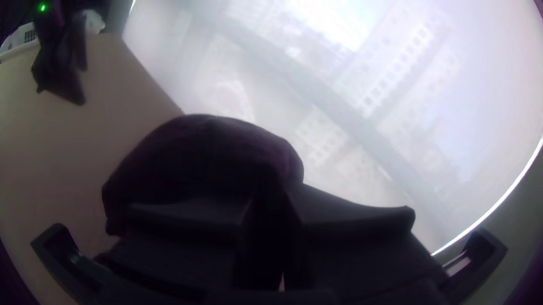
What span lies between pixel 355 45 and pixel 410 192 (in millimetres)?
473

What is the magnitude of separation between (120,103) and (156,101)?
0.315 ft

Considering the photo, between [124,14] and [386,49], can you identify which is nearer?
[386,49]

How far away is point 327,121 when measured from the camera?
1.804ft

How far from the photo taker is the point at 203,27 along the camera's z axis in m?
0.60

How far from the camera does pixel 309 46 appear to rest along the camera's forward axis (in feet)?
1.61

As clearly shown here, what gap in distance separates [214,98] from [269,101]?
0.21m

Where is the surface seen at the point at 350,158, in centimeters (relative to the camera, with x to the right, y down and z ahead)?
(23.7, 8.9, 55.1)

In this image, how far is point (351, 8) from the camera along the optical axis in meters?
0.39

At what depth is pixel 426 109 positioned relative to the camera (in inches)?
15.41

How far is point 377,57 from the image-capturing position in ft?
1.37

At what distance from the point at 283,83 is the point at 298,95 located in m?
0.06

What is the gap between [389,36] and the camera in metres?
0.38

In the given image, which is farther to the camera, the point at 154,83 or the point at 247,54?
the point at 247,54

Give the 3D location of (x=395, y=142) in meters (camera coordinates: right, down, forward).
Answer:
(0.349, 0.035, 0.470)

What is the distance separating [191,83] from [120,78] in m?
0.33

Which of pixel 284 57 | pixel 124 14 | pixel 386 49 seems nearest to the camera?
pixel 386 49

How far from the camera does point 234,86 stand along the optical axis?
2.063 feet

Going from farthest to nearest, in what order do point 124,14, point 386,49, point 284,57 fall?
point 124,14 → point 284,57 → point 386,49

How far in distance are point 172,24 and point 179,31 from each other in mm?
64

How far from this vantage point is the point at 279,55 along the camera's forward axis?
0.54 m

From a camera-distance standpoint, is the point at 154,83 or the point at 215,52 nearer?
the point at 154,83

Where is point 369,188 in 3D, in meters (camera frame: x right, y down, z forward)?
(0.307, 0.189, 0.542)
